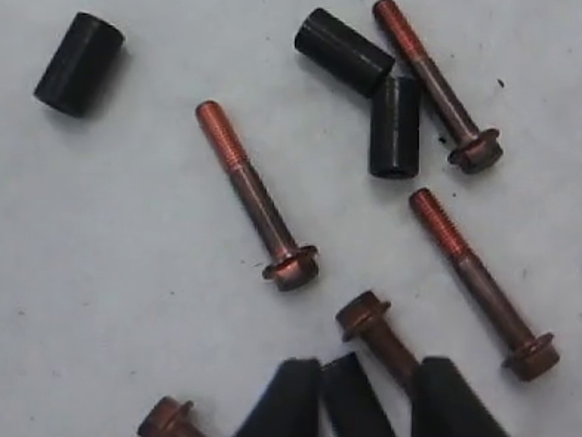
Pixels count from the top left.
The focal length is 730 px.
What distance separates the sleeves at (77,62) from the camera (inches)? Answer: 10.0
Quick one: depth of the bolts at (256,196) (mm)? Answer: 247
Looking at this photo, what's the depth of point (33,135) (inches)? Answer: 10.5
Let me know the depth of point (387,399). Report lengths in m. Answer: 0.247
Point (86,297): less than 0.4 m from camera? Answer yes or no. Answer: Yes.
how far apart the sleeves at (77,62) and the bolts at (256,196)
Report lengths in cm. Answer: 7.7
